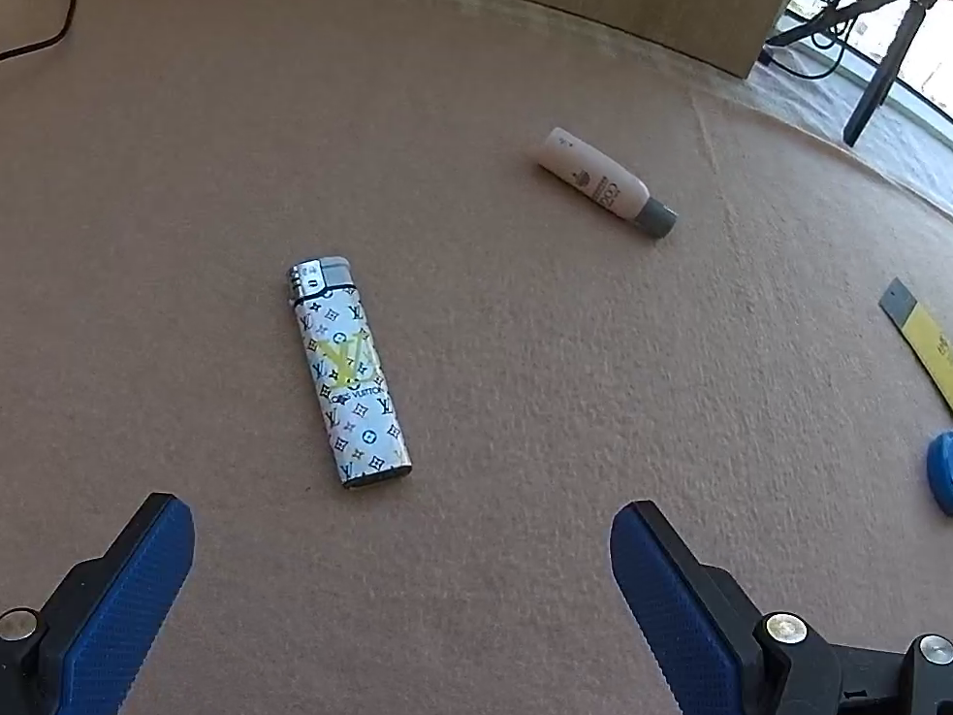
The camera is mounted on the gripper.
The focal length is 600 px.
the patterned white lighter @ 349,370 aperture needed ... 1 in
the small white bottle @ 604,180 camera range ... 10 in
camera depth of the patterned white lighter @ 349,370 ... 8 in
